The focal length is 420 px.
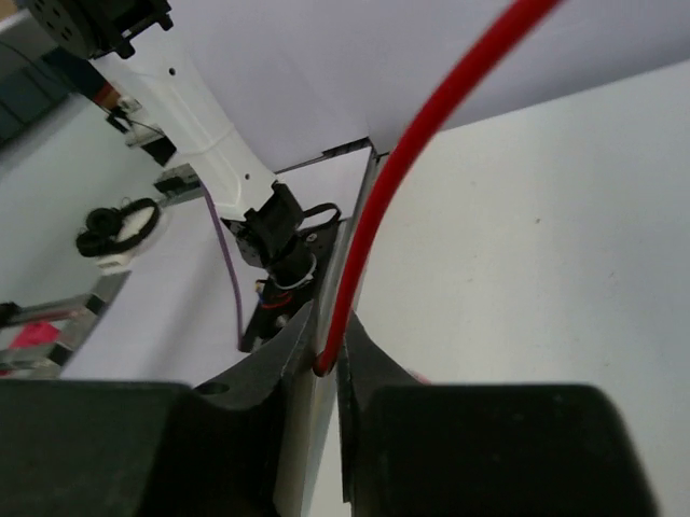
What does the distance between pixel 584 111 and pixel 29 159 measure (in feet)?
5.911

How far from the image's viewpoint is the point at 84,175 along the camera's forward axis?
171.6 centimetres

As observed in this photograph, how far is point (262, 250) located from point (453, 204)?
0.827 feet

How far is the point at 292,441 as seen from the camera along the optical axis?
9.8 centimetres

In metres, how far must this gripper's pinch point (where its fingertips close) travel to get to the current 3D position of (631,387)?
0.290

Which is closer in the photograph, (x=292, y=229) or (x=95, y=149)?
(x=292, y=229)

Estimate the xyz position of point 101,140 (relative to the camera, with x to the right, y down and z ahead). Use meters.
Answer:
(-1.037, -0.531, 1.781)

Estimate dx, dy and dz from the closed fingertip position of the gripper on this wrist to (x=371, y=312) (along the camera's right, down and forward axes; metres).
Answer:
(0.036, 0.039, 0.338)

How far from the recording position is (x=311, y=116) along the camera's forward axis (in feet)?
2.470

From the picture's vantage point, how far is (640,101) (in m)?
0.524

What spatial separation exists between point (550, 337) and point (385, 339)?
0.161 m

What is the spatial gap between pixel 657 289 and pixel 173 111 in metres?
0.455

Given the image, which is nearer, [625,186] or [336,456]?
[336,456]

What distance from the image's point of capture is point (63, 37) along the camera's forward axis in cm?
33.7

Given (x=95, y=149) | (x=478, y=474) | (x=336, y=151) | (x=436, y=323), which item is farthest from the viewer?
(x=95, y=149)

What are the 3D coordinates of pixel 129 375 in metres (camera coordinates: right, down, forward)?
(-0.317, 0.162, 0.616)

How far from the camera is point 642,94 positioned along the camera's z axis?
0.532 metres

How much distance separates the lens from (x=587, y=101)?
0.571m

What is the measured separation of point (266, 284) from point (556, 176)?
39.4 cm

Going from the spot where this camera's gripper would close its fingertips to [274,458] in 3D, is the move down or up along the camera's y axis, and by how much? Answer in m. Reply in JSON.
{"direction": "down", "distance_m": 0.018}

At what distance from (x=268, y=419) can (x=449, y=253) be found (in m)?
0.448

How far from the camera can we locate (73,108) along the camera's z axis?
5.544ft

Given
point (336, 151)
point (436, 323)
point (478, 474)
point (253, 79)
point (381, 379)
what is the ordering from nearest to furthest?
point (478, 474)
point (381, 379)
point (436, 323)
point (253, 79)
point (336, 151)

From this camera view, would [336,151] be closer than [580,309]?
No

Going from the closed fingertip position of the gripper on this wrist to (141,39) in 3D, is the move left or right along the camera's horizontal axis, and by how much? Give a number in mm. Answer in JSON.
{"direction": "left", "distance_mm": 162}

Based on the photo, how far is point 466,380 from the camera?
0.380 metres

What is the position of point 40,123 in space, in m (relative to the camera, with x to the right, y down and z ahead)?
(-1.163, -0.541, 1.592)
